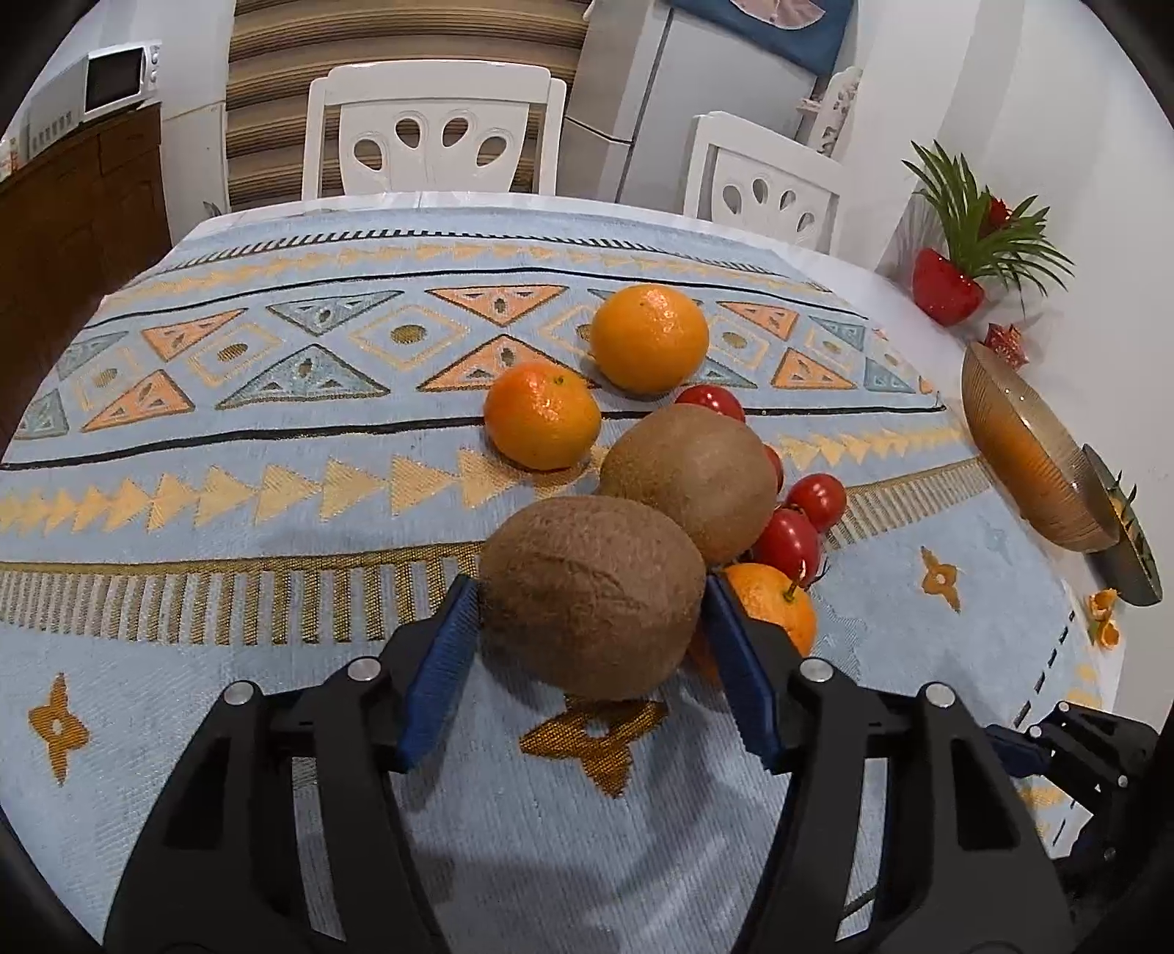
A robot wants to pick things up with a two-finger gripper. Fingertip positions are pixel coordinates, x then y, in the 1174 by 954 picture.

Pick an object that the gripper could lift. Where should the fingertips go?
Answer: [[474, 387], [617, 477]]

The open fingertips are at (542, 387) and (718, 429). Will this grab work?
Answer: No

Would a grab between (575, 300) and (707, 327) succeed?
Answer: No

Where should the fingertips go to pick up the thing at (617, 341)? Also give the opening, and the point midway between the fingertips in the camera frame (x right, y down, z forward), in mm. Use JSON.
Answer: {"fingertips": [[566, 335], [718, 374]], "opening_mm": 80, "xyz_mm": [29, -57, 218]}

